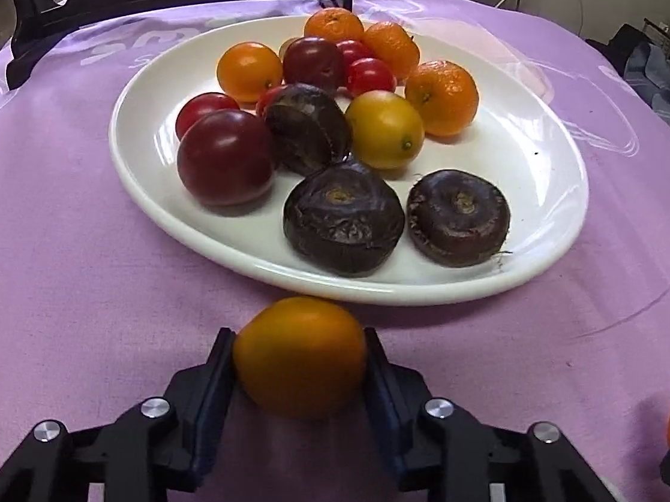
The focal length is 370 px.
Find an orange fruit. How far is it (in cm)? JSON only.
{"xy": [302, 352], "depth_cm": 9.4}
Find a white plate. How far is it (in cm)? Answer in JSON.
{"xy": [516, 144], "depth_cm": 19.2}
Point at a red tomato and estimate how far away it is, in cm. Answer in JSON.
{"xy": [189, 109], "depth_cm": 15.7}
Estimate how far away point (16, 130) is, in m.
0.203
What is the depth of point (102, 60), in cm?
26.3
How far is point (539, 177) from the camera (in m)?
0.169
